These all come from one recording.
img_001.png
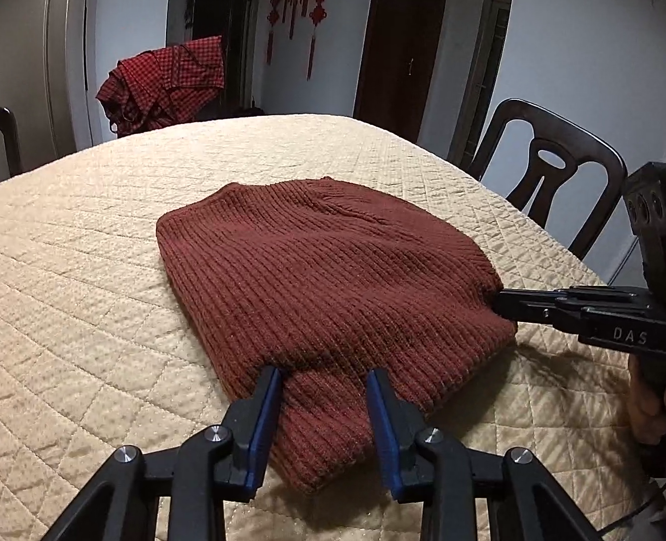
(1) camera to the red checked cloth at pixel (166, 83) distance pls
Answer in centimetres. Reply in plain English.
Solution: Somewhere near 79.2cm.
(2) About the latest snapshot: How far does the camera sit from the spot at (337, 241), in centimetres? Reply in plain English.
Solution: Approximately 17.7cm.
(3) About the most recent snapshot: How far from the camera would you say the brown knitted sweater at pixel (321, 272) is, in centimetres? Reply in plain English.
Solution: I'd estimate 15.8cm.
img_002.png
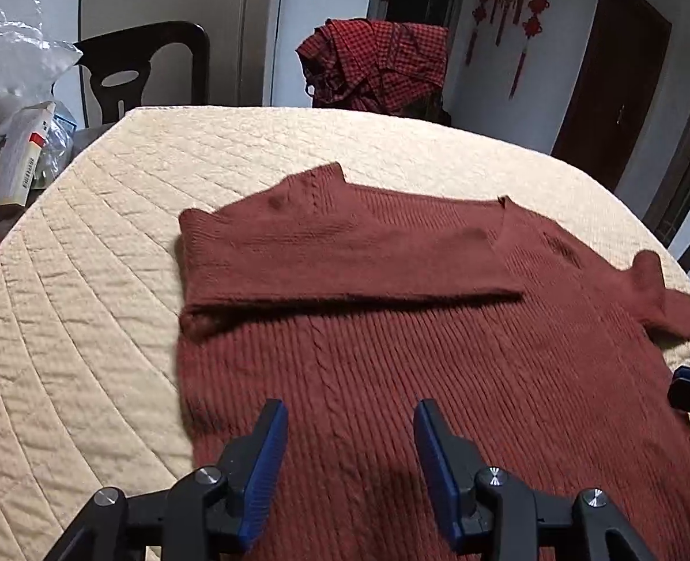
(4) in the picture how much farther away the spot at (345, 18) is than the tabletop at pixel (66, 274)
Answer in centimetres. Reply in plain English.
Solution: The spot at (345, 18) is 125.6cm farther back.
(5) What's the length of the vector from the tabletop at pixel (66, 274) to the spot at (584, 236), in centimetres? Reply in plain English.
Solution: About 50.1cm, straight-line.
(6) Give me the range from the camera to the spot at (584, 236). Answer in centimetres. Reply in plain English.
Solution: 34.6cm, roughly.
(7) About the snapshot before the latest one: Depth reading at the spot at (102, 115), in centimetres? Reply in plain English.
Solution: Estimated at 107.7cm.
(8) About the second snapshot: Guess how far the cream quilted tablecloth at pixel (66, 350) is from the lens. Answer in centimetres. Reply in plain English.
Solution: Roughly 15.2cm.
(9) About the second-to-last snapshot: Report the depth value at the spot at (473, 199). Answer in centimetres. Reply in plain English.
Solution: Somewhere near 36.9cm.
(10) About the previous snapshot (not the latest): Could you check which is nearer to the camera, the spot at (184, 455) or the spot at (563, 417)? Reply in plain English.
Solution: That's the spot at (184, 455).
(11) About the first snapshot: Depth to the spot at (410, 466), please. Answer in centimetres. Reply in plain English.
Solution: The spot at (410, 466) sits about 6.8cm away.
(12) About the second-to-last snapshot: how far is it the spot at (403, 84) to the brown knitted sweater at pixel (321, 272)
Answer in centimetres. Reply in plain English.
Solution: About 292.7cm, straight-line.
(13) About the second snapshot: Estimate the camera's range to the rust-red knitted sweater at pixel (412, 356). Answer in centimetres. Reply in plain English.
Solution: The camera is 17.7cm from the rust-red knitted sweater at pixel (412, 356).
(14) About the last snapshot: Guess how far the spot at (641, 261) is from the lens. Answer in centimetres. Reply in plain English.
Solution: That's 25.4cm.
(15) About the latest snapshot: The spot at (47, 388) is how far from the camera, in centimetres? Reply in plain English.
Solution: The spot at (47, 388) sits about 13.2cm away.
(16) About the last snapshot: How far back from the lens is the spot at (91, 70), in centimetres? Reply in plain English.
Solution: It's 50.0cm away.
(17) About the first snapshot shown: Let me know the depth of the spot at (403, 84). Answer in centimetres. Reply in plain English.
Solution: It's 243.3cm away.
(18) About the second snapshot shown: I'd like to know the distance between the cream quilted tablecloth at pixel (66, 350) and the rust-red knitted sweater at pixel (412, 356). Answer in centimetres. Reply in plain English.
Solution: Roughly 19.3cm in a straight line.
